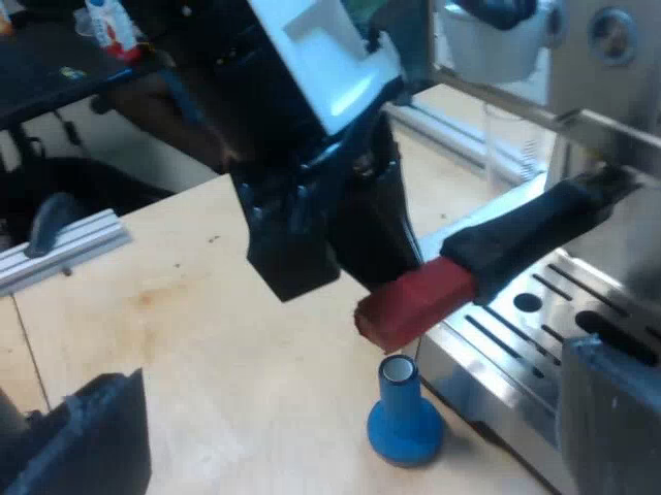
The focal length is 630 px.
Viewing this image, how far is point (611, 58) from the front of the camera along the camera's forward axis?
9.24 inches

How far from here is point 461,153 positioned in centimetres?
66.8

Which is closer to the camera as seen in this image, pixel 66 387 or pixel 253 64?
pixel 253 64

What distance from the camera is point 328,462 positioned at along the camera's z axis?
1.383ft

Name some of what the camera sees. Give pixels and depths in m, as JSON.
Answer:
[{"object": "blue tamper", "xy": [405, 418], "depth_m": 0.398}]

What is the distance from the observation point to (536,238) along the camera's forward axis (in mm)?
270

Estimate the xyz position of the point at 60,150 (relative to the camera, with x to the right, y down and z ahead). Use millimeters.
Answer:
(-862, -337, 1965)

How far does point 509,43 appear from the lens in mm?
224

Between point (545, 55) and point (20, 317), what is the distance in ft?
1.649

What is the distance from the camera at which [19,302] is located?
585 millimetres

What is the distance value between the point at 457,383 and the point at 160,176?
154.3cm

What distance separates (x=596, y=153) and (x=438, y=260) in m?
0.077

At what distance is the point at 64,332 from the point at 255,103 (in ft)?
1.380

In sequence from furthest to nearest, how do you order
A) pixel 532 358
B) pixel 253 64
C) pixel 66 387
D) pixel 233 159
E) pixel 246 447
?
pixel 66 387 > pixel 246 447 > pixel 532 358 > pixel 233 159 > pixel 253 64

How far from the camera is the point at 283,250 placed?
0.178 m

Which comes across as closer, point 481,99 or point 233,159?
point 233,159

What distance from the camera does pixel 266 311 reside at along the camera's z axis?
53.8 cm

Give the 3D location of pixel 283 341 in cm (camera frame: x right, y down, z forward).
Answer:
(-4.5, 6.7, 50.9)
